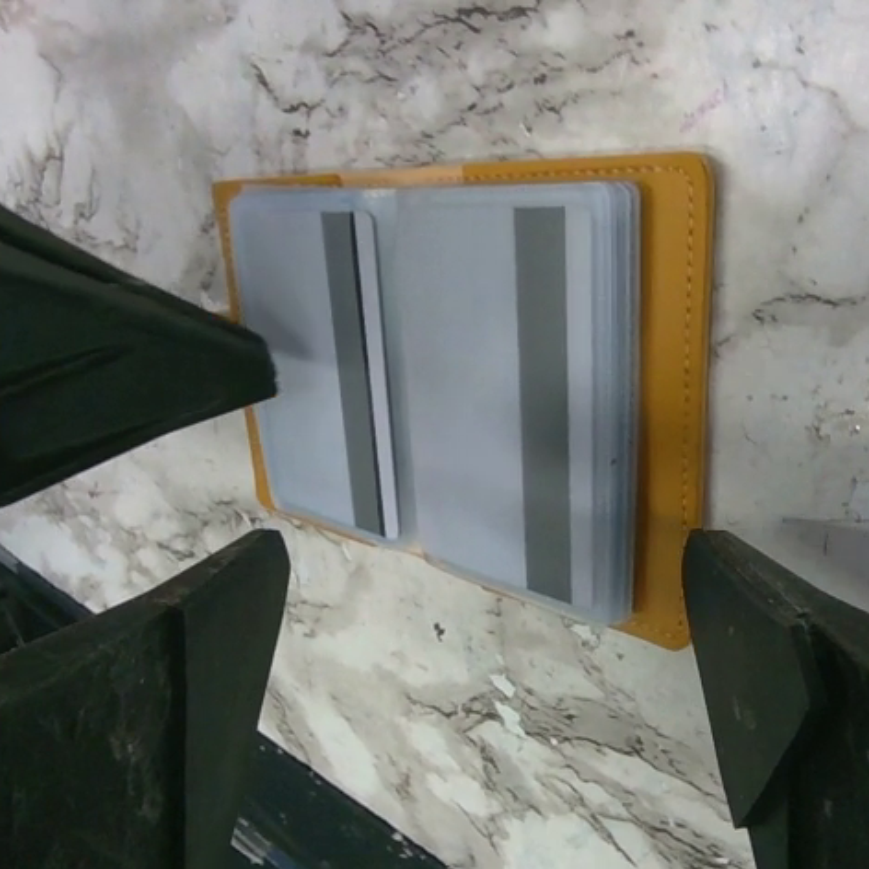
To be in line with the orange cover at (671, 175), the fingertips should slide 3.5 centimeters right.
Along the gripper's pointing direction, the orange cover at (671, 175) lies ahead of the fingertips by 5.3 centimeters.
